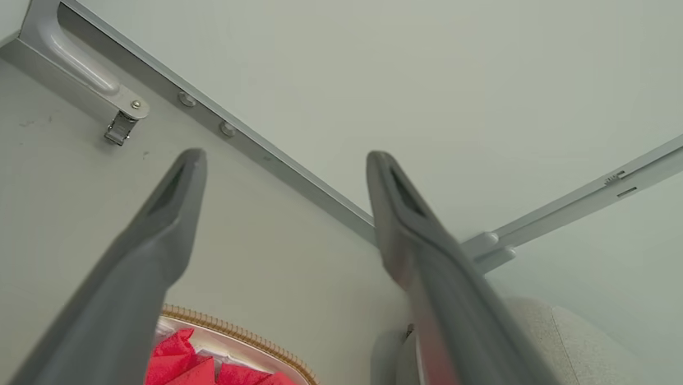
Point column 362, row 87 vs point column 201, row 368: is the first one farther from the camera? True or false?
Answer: true
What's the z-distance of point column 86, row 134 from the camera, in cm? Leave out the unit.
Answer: 56.6
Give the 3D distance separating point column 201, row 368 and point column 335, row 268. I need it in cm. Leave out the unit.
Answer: 49.6
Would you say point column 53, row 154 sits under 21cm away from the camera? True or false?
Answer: false
